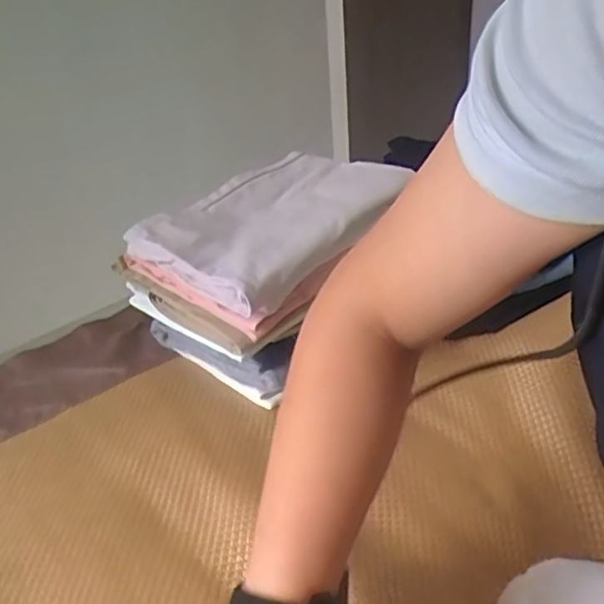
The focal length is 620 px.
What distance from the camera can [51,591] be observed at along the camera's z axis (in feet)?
1.49

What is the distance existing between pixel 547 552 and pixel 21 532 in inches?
16.30

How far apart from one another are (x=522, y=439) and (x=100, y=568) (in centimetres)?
36.8

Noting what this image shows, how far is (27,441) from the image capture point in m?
0.58

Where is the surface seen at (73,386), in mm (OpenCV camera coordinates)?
(-243, 90, 655)

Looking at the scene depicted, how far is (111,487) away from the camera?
53.3 centimetres

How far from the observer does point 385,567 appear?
0.45 metres

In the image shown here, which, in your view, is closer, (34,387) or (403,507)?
(403,507)

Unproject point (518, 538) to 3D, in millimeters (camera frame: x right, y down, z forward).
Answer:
(170, 185, 483)

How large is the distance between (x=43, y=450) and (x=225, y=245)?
0.837ft

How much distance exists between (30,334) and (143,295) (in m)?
1.02

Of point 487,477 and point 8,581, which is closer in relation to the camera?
point 8,581

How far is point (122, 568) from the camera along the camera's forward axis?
1.518ft

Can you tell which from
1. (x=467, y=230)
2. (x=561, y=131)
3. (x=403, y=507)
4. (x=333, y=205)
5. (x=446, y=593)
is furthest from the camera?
(x=333, y=205)

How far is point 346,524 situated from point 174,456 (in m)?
0.27

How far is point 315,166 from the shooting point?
2.352 ft

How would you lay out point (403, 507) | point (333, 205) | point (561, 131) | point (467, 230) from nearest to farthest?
point (561, 131) → point (467, 230) → point (403, 507) → point (333, 205)

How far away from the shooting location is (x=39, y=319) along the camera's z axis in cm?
151.5

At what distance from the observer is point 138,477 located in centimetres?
54.0

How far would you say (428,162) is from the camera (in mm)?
293

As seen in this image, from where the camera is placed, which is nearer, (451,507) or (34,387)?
(451,507)

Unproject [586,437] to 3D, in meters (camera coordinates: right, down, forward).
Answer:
(0.243, 0.115, 0.526)
